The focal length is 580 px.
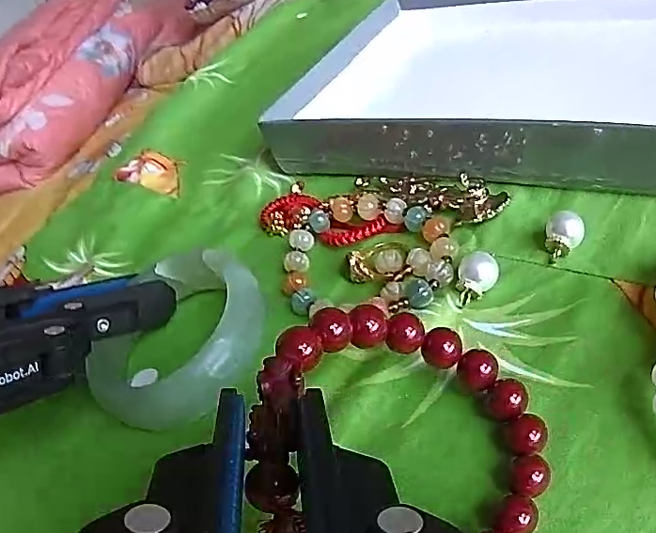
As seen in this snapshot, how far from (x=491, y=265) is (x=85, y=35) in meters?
1.163

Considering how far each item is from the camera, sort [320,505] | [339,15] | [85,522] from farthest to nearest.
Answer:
1. [339,15]
2. [85,522]
3. [320,505]

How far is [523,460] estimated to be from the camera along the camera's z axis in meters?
0.138

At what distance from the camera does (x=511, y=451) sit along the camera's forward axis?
147 mm

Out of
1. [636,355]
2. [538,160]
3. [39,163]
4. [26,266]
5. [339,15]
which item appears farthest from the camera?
[39,163]

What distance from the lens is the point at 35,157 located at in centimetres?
96.9

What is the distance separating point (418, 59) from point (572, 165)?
17.1 cm

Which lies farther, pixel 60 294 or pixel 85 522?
pixel 60 294

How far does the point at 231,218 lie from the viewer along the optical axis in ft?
0.938

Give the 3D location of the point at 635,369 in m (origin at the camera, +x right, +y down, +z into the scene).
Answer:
(0.089, 0.029, 0.148)

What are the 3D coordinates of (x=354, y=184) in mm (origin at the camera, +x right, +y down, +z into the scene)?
(13, -38, 269)

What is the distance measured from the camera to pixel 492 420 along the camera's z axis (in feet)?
0.514

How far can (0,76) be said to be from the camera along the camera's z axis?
3.075 ft

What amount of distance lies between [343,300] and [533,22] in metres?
0.232

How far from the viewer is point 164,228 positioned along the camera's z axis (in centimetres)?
30.4

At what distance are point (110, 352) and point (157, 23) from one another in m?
1.191

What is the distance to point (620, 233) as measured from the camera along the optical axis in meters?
0.186

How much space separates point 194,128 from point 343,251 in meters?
0.209

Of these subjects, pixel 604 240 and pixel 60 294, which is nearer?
pixel 604 240

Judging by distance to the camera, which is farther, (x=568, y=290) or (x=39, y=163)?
(x=39, y=163)

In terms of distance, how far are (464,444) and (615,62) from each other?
21.9cm

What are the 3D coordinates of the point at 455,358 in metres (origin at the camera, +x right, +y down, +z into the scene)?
(0.038, 0.027, 0.166)

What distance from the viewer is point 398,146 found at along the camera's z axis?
243mm
